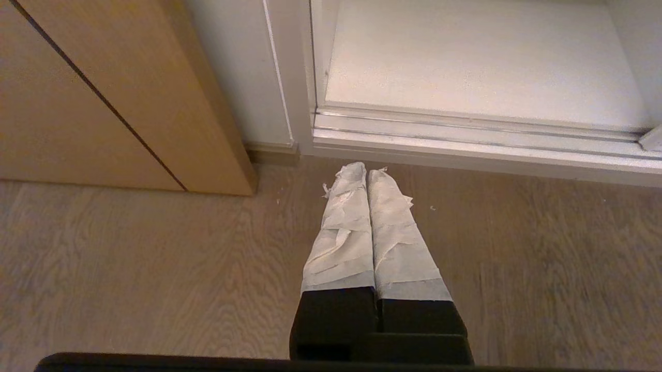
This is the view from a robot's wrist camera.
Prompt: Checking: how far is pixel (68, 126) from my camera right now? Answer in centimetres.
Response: 52.9 cm

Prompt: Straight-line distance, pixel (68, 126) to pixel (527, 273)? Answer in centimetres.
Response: 88.8 cm

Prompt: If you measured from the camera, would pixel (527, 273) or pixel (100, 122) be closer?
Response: Pixel (100, 122)

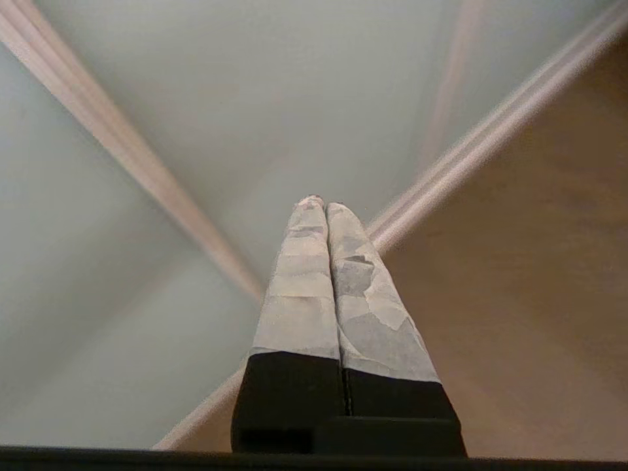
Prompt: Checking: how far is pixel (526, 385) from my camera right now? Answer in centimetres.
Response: 85.5 cm

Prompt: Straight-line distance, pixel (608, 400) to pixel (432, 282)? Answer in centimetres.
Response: 37.6 cm

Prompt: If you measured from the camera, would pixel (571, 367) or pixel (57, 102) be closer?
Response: Pixel (57, 102)

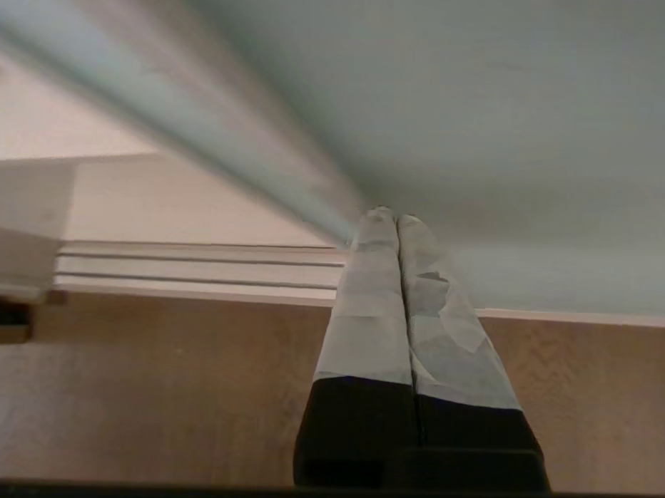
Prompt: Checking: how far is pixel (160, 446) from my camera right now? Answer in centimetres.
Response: 90.5 cm

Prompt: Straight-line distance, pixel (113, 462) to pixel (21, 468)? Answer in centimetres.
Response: 22.1 cm

